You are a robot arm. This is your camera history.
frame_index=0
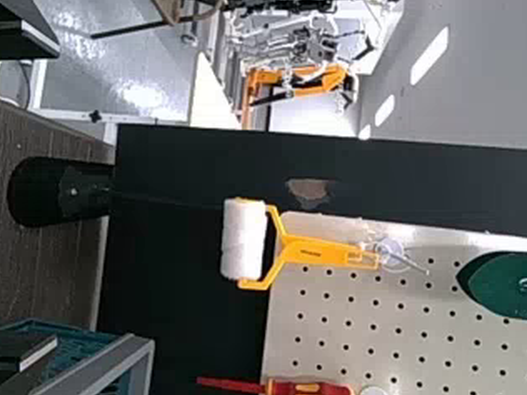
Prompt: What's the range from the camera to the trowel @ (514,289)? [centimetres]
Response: 34.7

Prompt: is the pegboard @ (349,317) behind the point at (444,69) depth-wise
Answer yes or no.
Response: no

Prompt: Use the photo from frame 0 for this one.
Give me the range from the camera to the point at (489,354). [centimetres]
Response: 43.6

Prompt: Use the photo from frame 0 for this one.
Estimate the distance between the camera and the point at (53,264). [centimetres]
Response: 43.2

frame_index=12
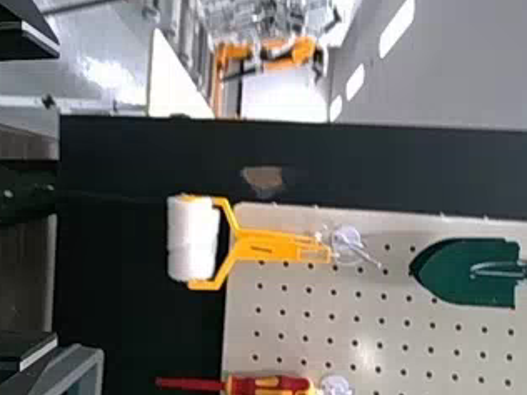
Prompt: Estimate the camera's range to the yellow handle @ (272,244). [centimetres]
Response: 35.6

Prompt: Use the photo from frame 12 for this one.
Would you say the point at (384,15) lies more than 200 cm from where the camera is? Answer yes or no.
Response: yes

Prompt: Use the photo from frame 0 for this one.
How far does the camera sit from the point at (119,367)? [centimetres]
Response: 30.8

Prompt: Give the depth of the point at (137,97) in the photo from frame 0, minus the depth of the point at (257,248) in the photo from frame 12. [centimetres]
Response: 173.0

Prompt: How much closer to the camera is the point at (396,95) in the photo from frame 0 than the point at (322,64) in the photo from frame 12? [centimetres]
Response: 129.5

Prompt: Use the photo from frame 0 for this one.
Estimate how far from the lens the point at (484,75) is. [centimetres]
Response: 285.0

